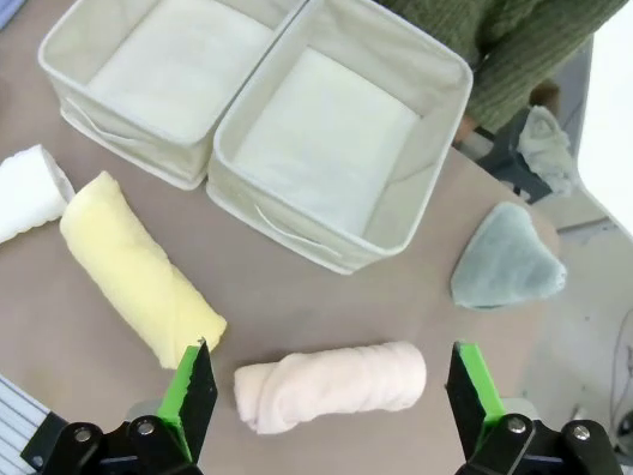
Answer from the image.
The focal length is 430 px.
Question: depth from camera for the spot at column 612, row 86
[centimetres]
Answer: 85.0 cm

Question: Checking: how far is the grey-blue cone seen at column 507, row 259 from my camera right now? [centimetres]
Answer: 51.4 cm

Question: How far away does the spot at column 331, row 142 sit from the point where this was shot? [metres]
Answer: 0.581 m

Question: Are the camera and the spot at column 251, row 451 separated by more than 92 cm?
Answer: Nope

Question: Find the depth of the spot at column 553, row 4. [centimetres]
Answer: 44.2 cm

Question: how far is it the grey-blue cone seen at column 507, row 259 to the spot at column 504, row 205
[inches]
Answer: 6.1 in

